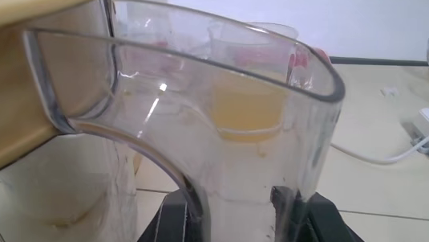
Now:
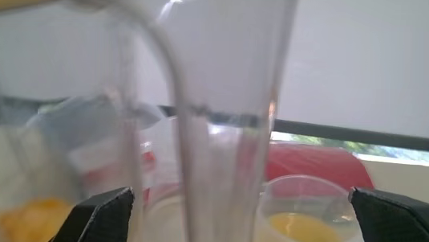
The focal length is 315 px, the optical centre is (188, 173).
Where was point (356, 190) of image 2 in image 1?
on the gripper
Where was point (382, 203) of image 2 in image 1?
on the gripper
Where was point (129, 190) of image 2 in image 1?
on the gripper
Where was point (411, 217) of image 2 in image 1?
on the gripper
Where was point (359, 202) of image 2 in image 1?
on the gripper
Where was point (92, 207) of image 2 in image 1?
on the gripper
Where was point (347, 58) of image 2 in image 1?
out of view
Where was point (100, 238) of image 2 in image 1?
on the gripper
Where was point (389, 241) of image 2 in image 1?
on the gripper
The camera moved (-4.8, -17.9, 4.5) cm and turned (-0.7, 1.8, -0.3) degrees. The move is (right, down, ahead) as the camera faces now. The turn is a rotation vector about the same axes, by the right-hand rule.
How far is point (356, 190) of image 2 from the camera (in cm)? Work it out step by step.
Same point in image 1: it moves with the camera, so can't triangulate
Estimated depth ≈ 10.0 cm
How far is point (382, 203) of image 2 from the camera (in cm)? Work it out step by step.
Same point in image 1: it moves with the camera, so can't triangulate
Estimated depth ≈ 8.5 cm
